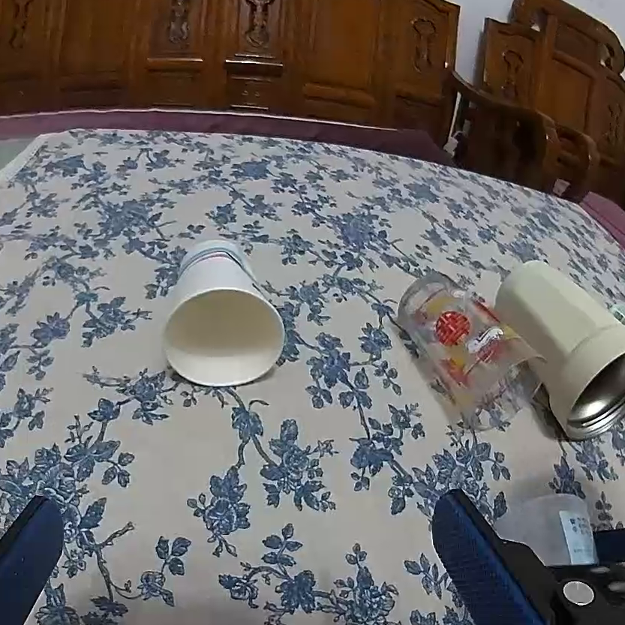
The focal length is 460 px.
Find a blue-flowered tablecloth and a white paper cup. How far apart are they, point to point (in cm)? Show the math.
Blue-flowered tablecloth: at (99, 458), depth ≈ 24.0 cm
White paper cup: at (223, 323), depth ≈ 26.2 cm
Gap in the image plane ≈ 10.0 cm
Depth gap = 26.2 - 24.0 = 2.2 cm
Straight-line distance = sqrt(gap in the image plane^2 + depth gap^2) = sqrt(10.0^2 + 2.2^2) = 10.2 cm
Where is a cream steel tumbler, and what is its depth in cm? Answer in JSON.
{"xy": [576, 346], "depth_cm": 25.5}
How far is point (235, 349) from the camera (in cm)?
27.5
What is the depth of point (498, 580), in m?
0.08
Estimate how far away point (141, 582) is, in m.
0.20
